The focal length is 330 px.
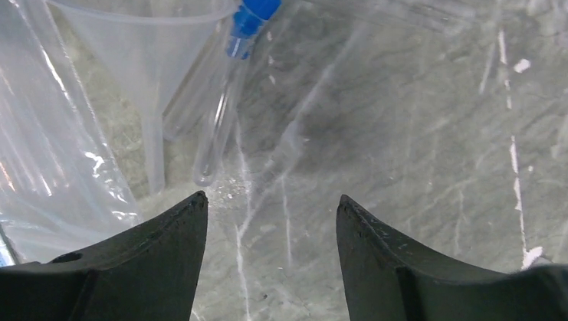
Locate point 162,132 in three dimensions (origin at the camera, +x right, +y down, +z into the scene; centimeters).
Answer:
(-6.0, -1.4, 16.5)

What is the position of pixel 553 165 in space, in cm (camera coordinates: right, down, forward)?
(15.5, 0.3, 18.7)

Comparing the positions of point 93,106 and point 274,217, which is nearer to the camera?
point 93,106

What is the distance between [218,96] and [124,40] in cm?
4.7

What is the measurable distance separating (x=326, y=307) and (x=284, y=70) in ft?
0.509

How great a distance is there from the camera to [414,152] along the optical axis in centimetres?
17.8

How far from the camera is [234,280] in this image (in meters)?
0.205

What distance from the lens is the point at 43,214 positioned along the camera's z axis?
18.0 centimetres

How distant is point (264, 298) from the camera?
8.35 inches

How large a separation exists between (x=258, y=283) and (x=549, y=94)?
0.194m

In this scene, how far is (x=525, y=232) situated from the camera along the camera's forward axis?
20.4 cm

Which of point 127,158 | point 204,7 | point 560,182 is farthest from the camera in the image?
point 560,182

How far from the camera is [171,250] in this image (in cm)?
9.9

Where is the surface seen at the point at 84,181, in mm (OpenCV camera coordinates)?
(-105, 11, 174)

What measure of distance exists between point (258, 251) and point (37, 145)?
0.129 m

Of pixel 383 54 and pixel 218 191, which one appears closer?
pixel 383 54

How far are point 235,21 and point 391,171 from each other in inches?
4.45

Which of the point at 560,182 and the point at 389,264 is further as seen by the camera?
the point at 560,182

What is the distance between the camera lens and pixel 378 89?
0.164 metres

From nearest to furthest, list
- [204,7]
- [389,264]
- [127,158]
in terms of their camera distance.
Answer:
[389,264] < [204,7] < [127,158]

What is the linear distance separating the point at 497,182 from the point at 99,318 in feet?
0.666

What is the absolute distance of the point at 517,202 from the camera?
0.195 metres

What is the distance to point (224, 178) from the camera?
0.584ft
